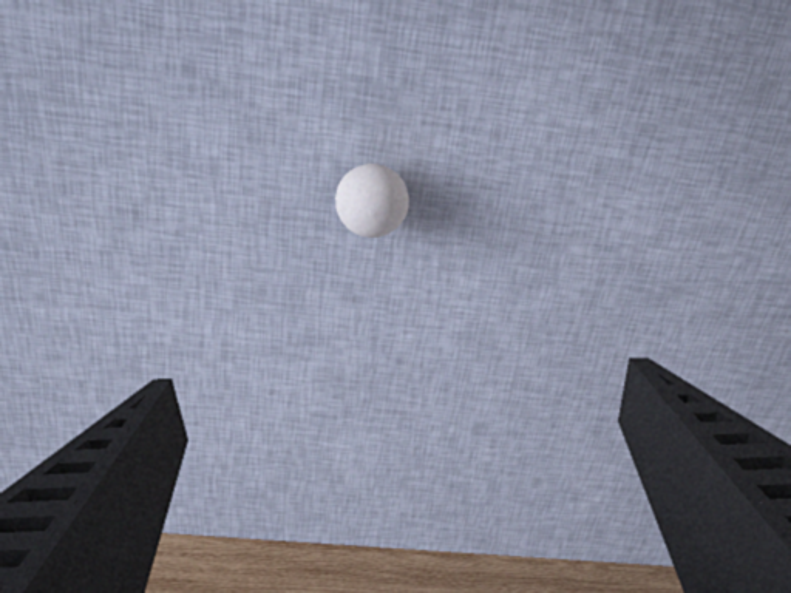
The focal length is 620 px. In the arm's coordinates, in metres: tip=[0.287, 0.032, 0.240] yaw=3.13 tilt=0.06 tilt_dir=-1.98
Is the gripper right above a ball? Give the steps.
Ball: at (371, 199)
Where the gripper would land: (378, 137)
Offset right in the image: about -0.006 m
Offset up in the image: about -0.025 m
Image right, in the arm's axes = (cos(yaw), sin(yaw)) = (cos(3.13), sin(3.13)) = (-1.000, 0.012)
Image up, in the arm's axes = (-sin(yaw), cos(yaw)) = (-0.012, -1.000)
Move = offset right * image right + offset up * image up = -0.006 * (-1.000, 0.012) + (-0.025) * (-0.012, -1.000) = (0.006, 0.025) m
New position = tip + move = (0.287, 0.032) + (0.006, 0.025) = (0.293, 0.057) m
Distance to move = sqrt(0.006^2 + 0.025^2) = 0.026 m
Lined up (within 0.02 m)? 0.026 >= 0.02, so no
